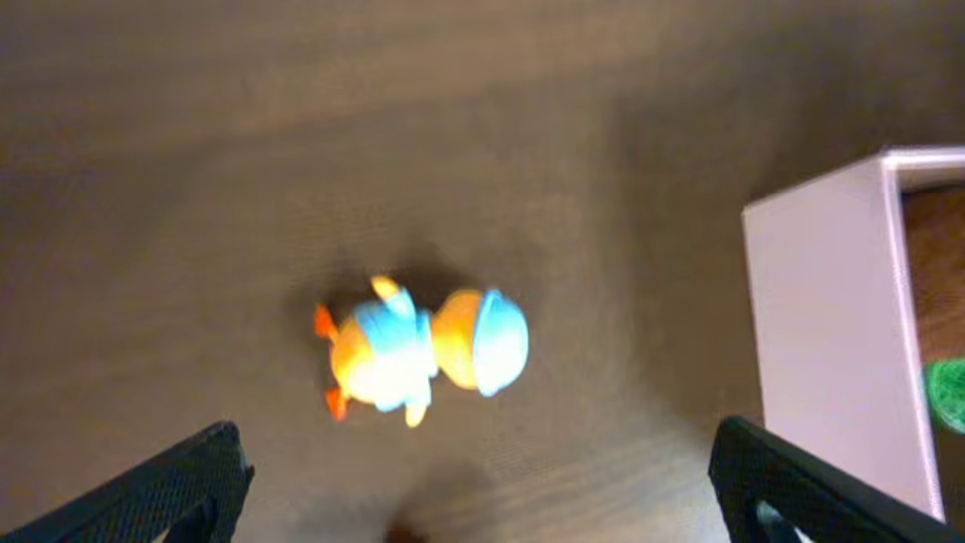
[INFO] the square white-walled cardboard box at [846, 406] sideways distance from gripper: 17cm right.
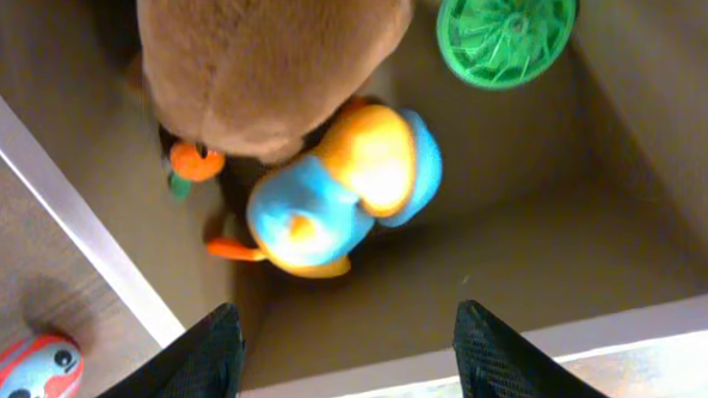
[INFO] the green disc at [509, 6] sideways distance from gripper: 6cm right.
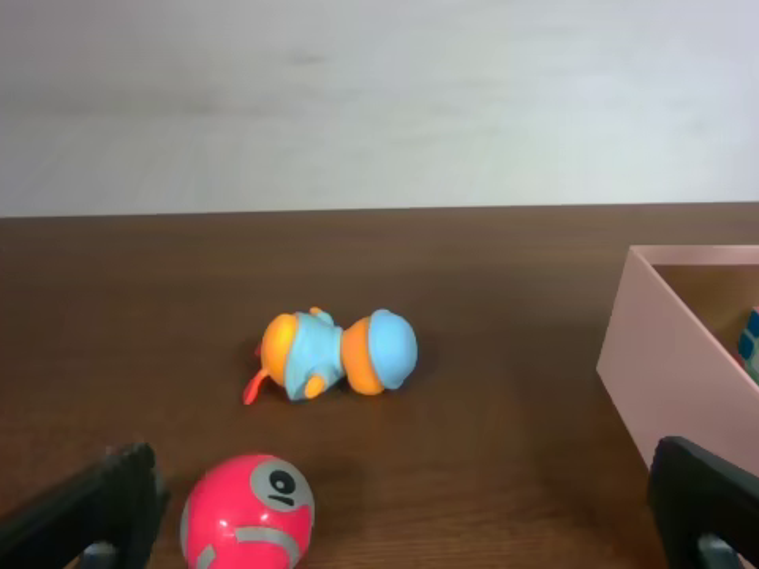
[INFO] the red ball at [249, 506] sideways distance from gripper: 7cm left.
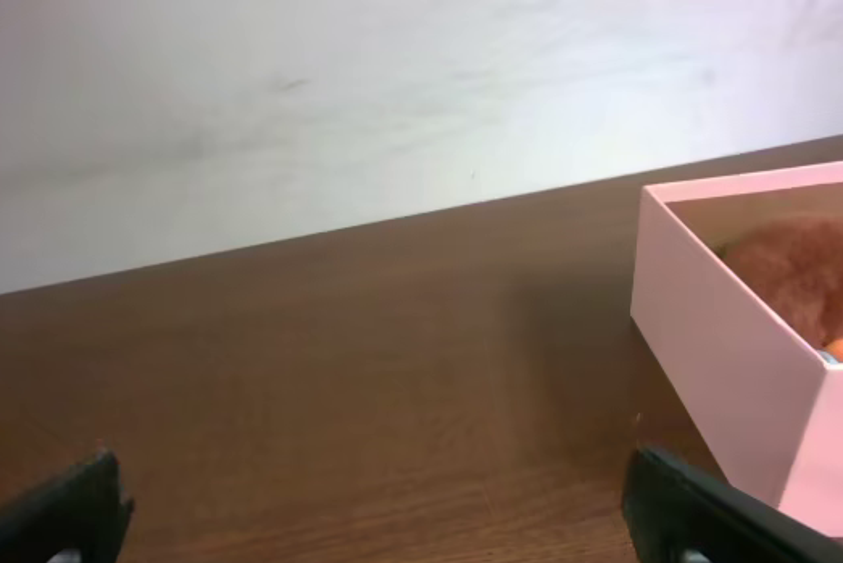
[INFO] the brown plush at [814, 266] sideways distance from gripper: 24cm right.
